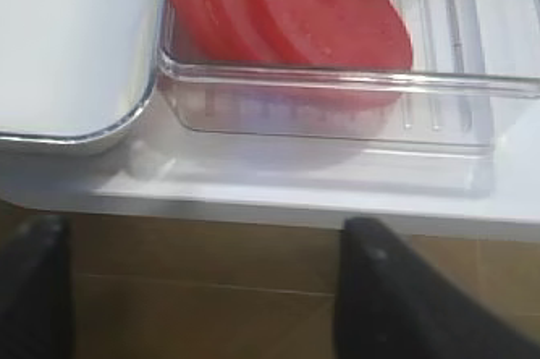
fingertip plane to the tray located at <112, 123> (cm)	15
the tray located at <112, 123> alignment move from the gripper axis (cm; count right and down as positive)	[-3, 4]
